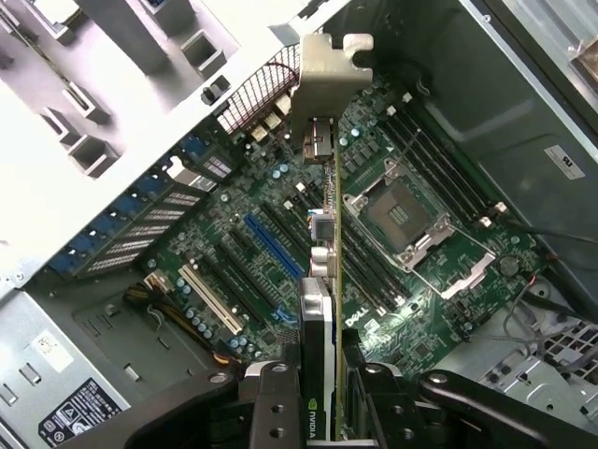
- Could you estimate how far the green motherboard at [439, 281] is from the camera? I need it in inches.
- Depth: 14.8 inches.
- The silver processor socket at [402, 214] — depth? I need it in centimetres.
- About 37.6 centimetres.
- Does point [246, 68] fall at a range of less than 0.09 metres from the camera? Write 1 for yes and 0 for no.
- 0
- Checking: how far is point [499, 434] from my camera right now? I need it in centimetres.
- 8.4 centimetres, roughly.
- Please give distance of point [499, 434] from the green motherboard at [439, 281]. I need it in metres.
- Estimated: 0.310 metres.
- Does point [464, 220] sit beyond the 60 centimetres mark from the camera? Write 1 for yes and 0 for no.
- 0
